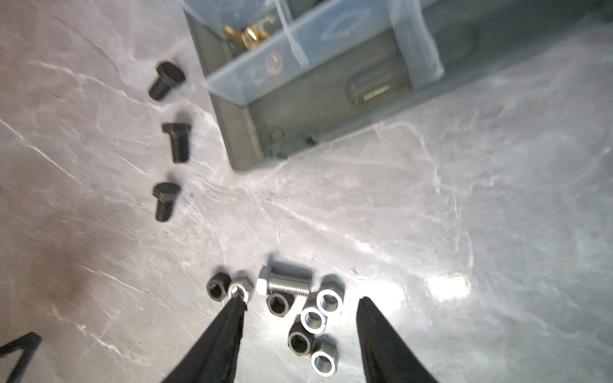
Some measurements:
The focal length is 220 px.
gripper to the small silver nut at pixel column 324, row 356 move?? left right up down fwd back
Use meters. Number only. Count left and down and forward as positive.
[-0.025, +0.139, +0.051]
Should the TCP slide left or right to align with the silver bolt at pixel column 273, row 282?
left
I need to know whether the black nut at pixel column 218, row 285 is less than 0.12 m from the hand's fingertips. Reply YES or NO.
NO
tcp to the silver bolt at pixel column 273, row 282 along the approach axis, how far
Use meters. Number only.
0.081
